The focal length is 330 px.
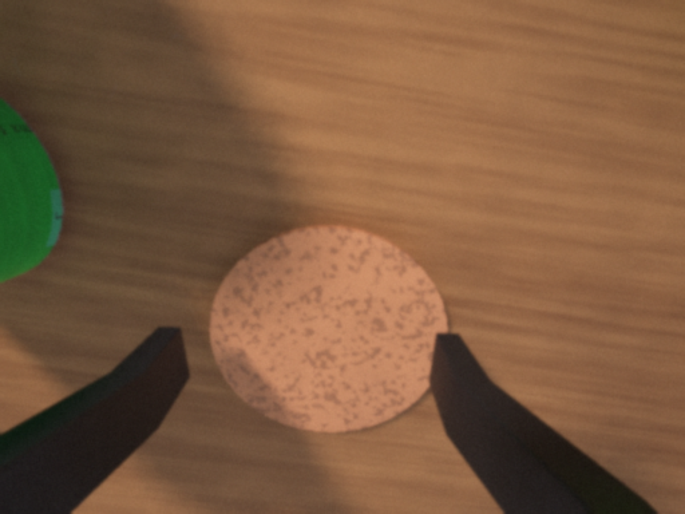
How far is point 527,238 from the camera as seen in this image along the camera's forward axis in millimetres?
125

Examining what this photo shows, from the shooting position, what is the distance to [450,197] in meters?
0.120

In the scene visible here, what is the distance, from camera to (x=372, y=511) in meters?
0.178

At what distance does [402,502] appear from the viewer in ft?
0.574

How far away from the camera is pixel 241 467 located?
0.548ft

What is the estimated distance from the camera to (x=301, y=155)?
0.378 ft

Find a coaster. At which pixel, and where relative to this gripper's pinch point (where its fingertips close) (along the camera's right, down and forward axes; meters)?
(327, 328), offset (0.006, -0.006, 0.016)

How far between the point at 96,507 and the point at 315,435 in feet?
0.427

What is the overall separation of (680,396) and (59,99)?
27.6 centimetres

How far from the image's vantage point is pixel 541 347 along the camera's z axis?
14.1 centimetres

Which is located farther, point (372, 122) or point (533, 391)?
point (533, 391)

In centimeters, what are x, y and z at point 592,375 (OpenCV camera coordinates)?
(11.0, 5.2, 14.6)

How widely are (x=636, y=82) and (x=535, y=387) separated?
0.123 m

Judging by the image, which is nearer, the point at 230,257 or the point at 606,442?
the point at 230,257

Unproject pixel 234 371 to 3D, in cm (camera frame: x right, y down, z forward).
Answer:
(-4.6, 4.9, 14.2)

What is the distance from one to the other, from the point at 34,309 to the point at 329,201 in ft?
0.430

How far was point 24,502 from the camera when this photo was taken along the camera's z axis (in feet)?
0.230
